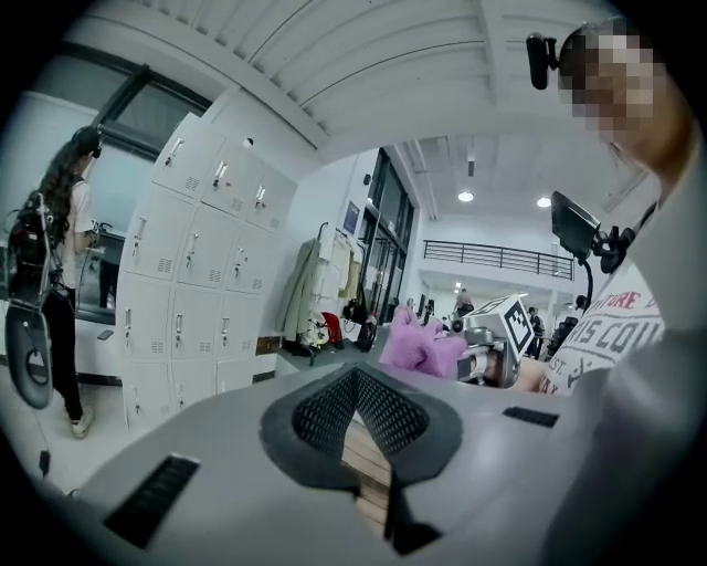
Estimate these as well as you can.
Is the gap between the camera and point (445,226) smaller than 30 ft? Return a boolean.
True
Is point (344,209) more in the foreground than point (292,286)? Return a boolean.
False
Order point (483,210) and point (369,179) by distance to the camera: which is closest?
Point (369,179)
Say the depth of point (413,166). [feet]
15.3 ft
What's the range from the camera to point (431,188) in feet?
17.8 ft
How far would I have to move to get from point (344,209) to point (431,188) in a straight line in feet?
15.8 ft
